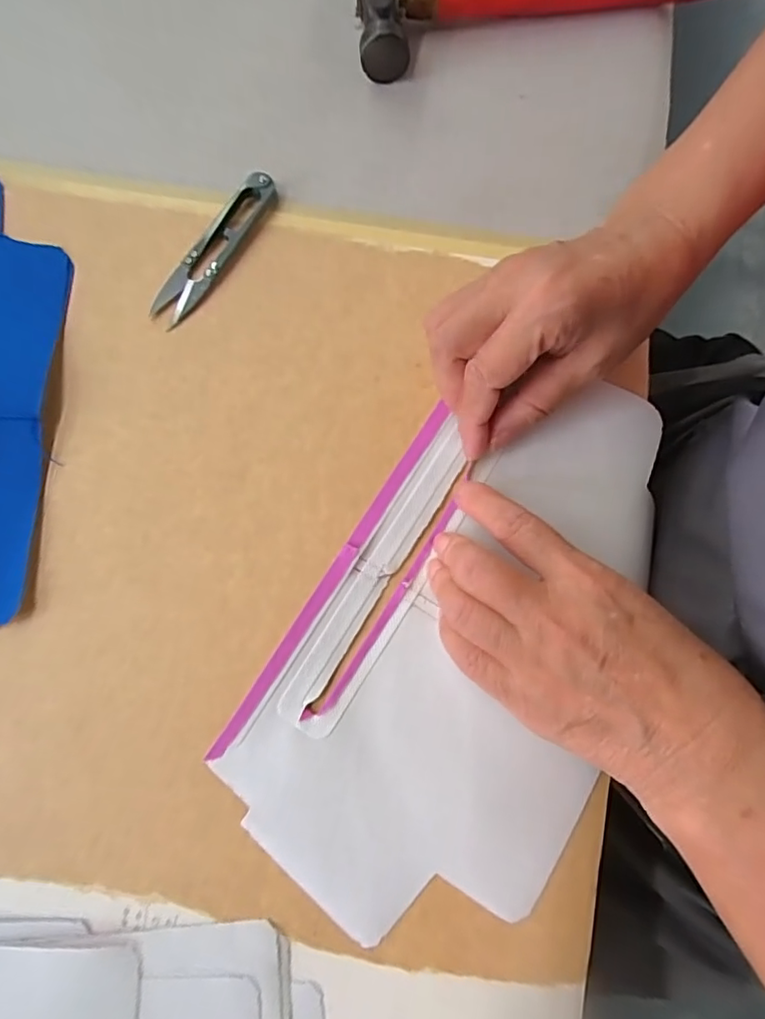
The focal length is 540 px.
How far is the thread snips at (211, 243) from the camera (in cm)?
30.7
